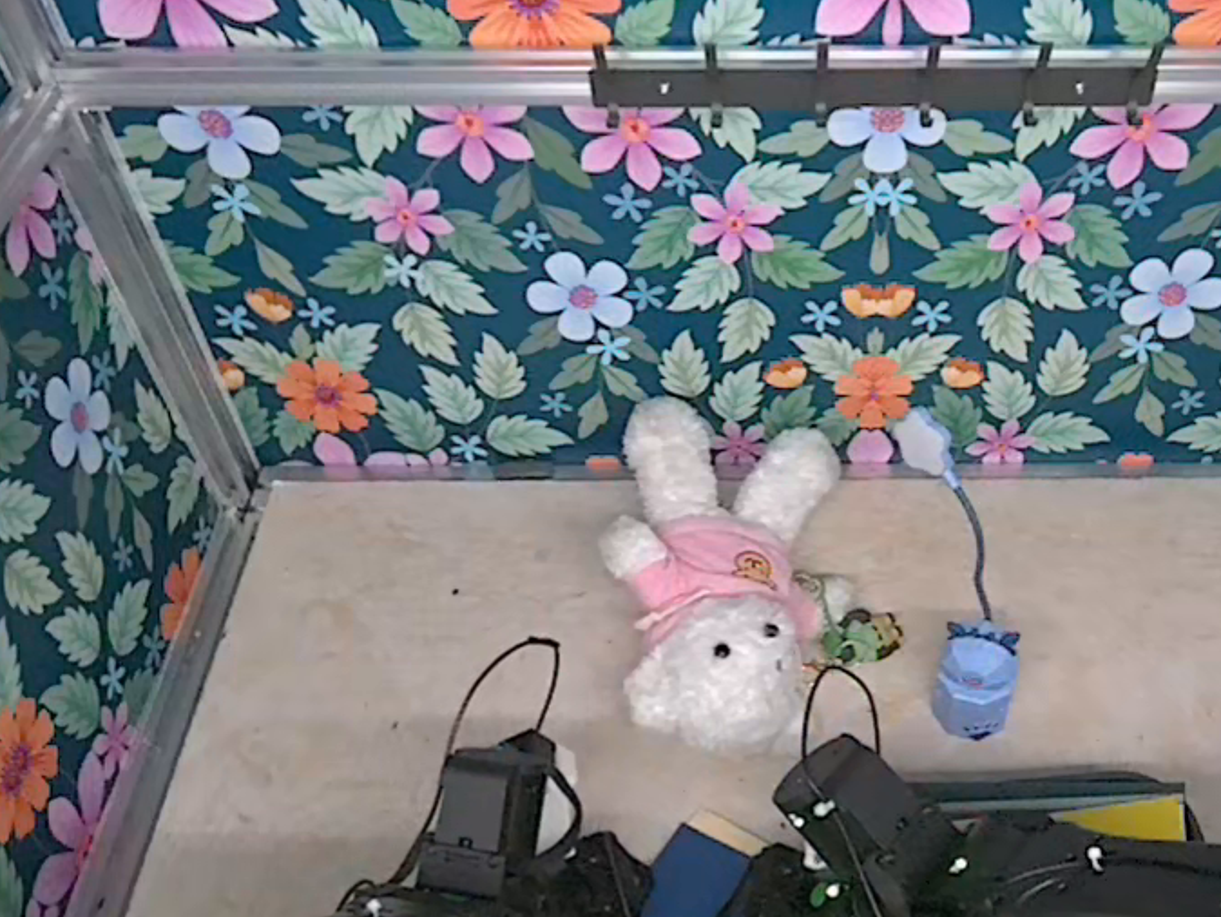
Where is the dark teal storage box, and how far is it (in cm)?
(1038, 800), 92.2 cm
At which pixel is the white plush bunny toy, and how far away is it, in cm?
(725, 617), 99.0 cm
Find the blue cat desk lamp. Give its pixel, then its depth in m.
(977, 671), 0.986 m
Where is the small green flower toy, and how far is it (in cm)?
(870, 638), 108.4 cm
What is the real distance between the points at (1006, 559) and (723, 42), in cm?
47.8
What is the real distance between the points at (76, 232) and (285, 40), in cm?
23.9
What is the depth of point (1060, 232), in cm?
107.3
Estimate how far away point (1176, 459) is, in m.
1.25
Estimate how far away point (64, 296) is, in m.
1.01
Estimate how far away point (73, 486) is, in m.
1.03
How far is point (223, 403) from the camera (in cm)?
119.6
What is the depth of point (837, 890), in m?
0.79
